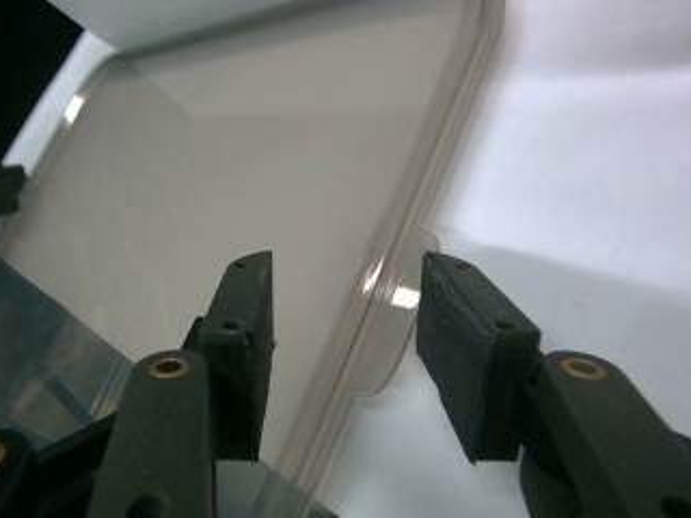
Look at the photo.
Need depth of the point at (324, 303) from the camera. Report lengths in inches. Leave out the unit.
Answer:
4.8
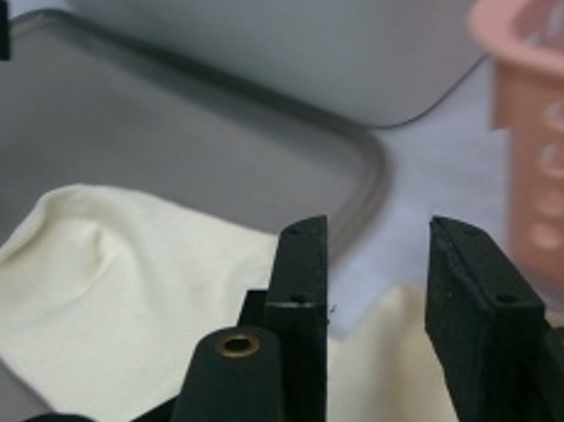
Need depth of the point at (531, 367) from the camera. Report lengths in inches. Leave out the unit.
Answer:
2.8
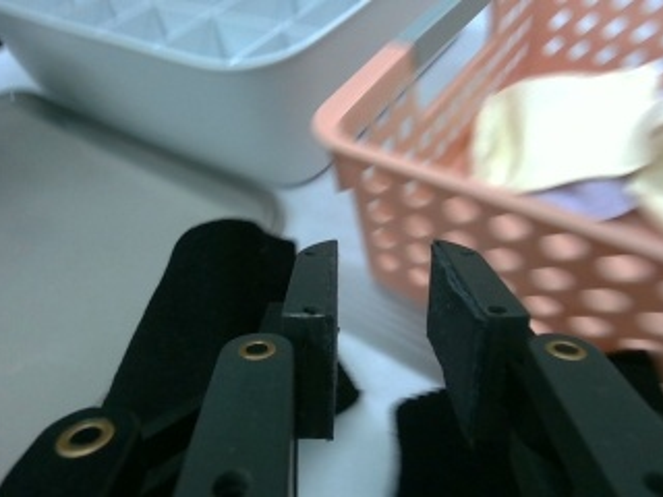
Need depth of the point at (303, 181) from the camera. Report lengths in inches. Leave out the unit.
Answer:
9.9
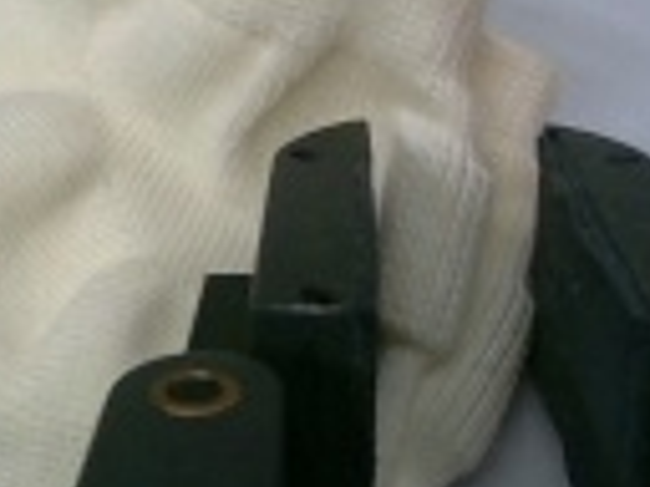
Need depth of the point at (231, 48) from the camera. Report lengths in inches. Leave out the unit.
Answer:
3.8
